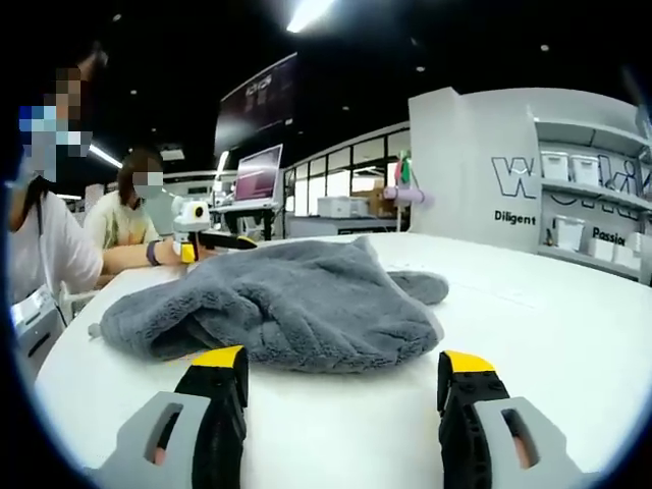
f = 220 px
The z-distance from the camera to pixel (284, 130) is 0.695 m.
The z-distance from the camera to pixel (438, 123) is 2.187 m.
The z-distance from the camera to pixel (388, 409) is 0.101 m.
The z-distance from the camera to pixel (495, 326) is 0.177 m.
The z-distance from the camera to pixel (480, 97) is 1.712 m.
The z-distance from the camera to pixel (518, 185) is 1.679 m.
